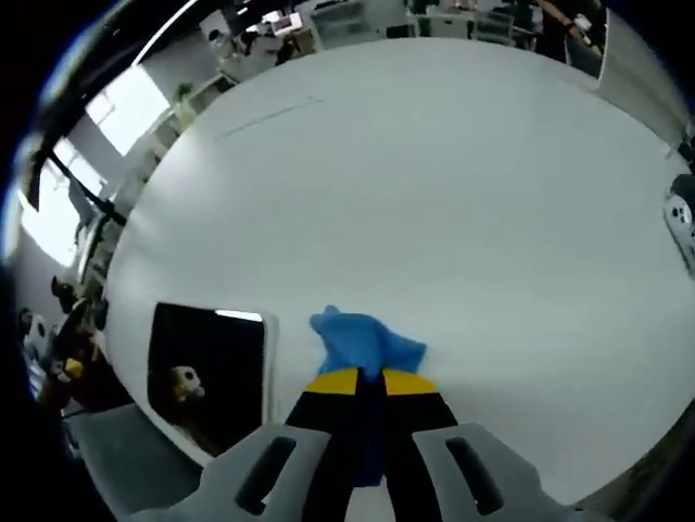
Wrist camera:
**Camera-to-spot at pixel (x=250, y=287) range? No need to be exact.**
The depth is 204 millimetres.

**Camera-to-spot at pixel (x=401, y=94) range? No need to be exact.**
The depth is 300 millimetres.

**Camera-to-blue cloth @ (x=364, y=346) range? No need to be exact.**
The depth is 109 millimetres.

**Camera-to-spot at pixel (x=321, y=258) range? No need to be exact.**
The depth is 198 millimetres.

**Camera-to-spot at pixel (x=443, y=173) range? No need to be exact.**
The depth is 208 millimetres.

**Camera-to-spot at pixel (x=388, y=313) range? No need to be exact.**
The depth is 165 millimetres.

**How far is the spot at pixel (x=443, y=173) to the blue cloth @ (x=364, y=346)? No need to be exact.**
Straight line: 185 millimetres.

